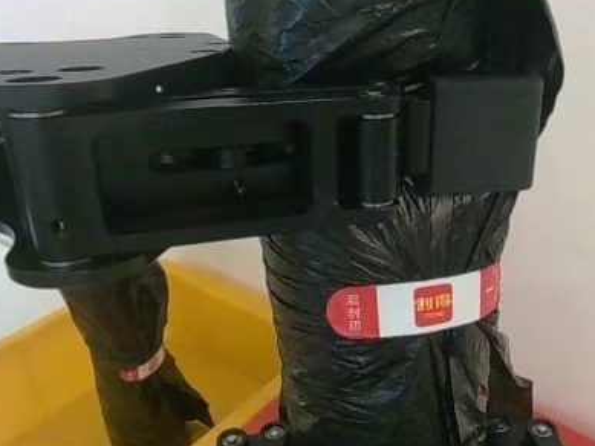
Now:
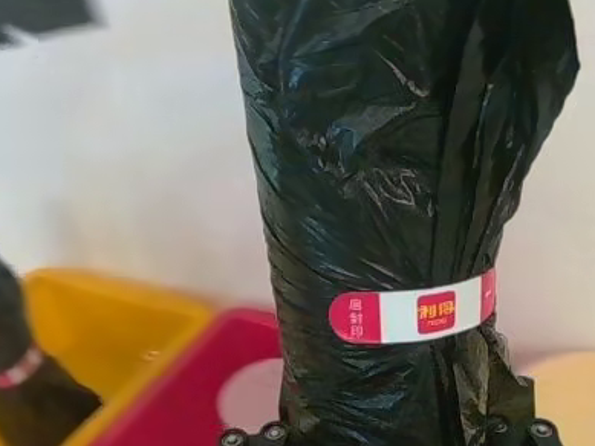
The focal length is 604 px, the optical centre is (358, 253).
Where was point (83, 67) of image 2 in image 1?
hidden
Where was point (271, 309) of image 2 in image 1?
hidden
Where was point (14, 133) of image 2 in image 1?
hidden
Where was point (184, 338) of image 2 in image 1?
hidden
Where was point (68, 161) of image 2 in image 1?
hidden
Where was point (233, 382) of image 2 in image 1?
hidden
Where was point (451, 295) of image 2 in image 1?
moved
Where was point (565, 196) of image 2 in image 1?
out of view
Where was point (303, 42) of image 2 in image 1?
on the gripper
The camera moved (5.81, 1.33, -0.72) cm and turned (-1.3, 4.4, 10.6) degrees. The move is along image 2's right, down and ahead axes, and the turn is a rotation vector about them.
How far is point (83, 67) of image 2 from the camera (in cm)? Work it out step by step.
Match in image 1: hidden, so can't triangulate
Depth ≈ 35.2 cm
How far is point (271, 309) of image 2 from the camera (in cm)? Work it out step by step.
Match in image 1: hidden, so can't triangulate
Depth ≈ 39.6 cm
